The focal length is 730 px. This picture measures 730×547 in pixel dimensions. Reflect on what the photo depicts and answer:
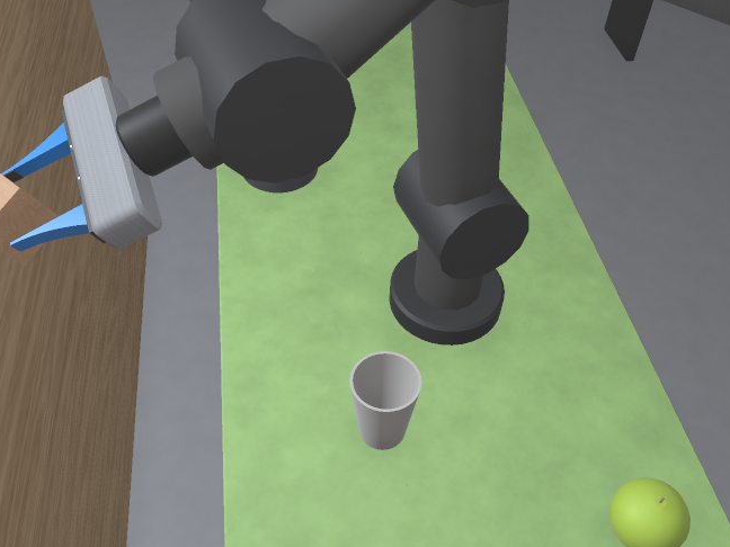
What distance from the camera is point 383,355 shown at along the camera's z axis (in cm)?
76.5

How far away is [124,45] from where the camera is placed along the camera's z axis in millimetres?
2725

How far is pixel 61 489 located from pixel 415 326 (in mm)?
635

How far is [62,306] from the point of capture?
1.225 metres

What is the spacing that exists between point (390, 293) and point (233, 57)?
1.495ft

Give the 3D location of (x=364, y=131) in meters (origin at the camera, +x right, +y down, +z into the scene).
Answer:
(-0.001, -0.227, 1.170)

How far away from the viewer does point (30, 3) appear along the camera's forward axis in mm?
1216

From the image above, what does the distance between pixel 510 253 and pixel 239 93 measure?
1.338 feet

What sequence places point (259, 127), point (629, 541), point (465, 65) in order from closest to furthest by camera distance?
point (259, 127), point (465, 65), point (629, 541)

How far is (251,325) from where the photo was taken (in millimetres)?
907

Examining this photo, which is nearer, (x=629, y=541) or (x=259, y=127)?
(x=259, y=127)

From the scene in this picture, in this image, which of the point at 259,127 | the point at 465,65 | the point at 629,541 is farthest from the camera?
the point at 629,541

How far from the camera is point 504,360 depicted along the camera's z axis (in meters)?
0.878

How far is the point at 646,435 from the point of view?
2.669ft

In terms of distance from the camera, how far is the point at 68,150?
0.609 m

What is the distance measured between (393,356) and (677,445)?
0.336m

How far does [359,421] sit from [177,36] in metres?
0.414

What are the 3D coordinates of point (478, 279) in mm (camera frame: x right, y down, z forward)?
(133, 7, 863)

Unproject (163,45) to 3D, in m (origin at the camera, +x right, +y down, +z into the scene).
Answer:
(-0.741, -0.841, 2.731)

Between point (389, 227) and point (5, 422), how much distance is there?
55.6 centimetres

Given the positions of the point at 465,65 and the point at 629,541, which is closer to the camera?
the point at 465,65

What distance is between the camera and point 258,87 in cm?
50.7
